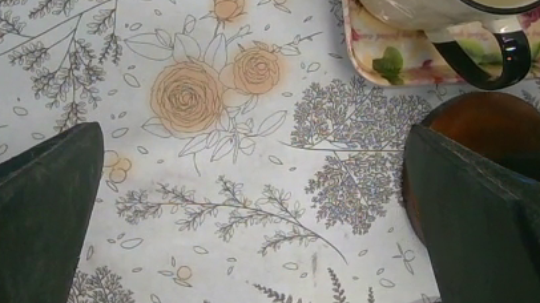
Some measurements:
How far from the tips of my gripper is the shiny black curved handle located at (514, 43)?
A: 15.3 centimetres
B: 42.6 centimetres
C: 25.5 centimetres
A: 15.3 centimetres

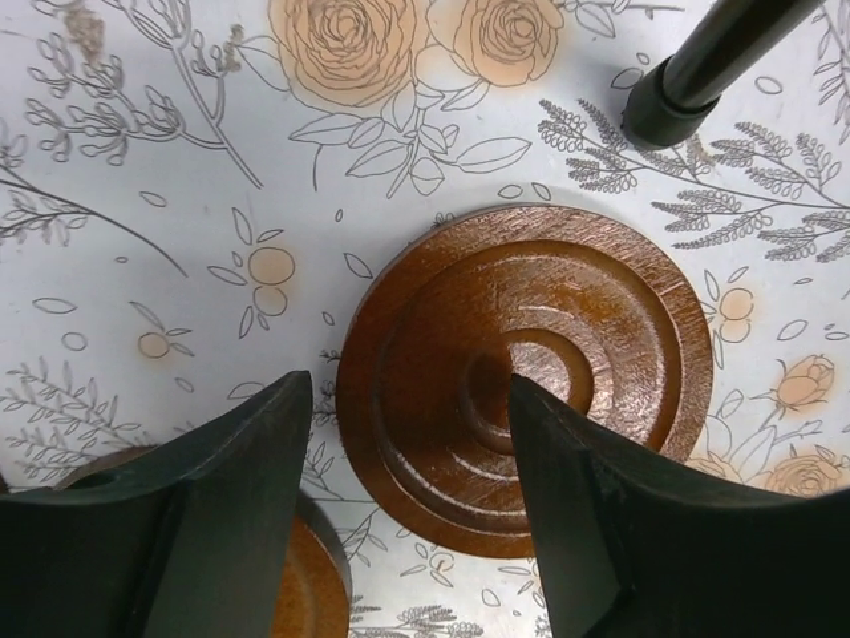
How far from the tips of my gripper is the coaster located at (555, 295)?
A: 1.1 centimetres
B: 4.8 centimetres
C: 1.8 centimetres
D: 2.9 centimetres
B: 4.8 centimetres

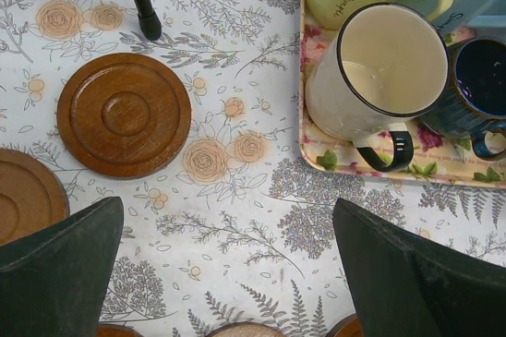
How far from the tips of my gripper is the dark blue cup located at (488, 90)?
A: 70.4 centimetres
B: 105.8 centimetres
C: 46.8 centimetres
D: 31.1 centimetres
D: 31.1 centimetres

